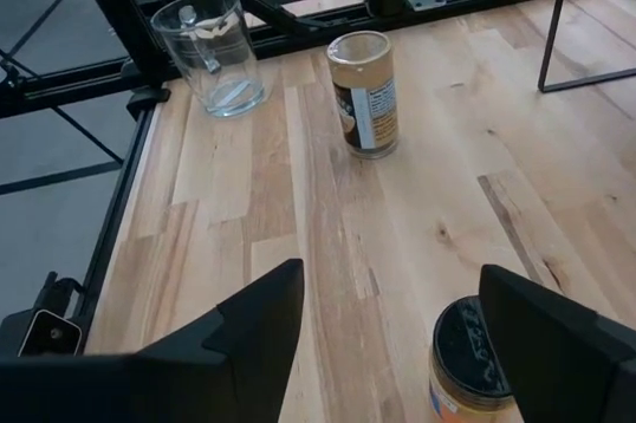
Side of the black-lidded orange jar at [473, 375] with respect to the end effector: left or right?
Right, that's it.
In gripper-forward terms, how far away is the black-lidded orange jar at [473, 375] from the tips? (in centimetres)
Approximately 3 cm.
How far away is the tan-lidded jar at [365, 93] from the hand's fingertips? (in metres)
Something like 0.27 m.
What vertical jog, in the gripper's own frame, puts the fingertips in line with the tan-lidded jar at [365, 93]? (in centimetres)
The TCP, moving up or down in the gripper frame to center on the tan-lidded jar at [365, 93], needs to go 4 cm up.
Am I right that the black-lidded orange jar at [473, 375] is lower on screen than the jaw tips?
Yes.
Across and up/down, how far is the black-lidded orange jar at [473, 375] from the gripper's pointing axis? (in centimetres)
You'd move 4 cm to the right and 6 cm down.
